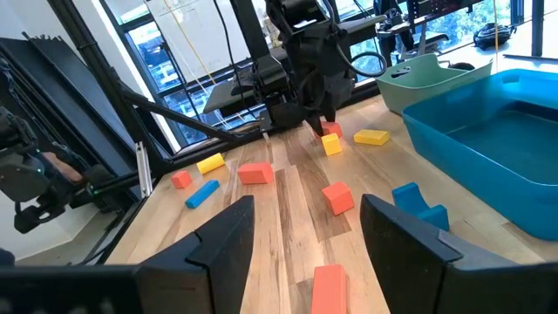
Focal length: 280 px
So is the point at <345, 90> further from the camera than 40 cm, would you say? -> yes
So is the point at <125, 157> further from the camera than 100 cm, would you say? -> yes
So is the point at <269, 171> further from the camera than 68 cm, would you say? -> no
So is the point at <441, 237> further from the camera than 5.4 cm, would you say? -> yes
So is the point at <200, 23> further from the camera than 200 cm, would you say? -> yes
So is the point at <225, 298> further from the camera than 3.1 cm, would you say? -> yes
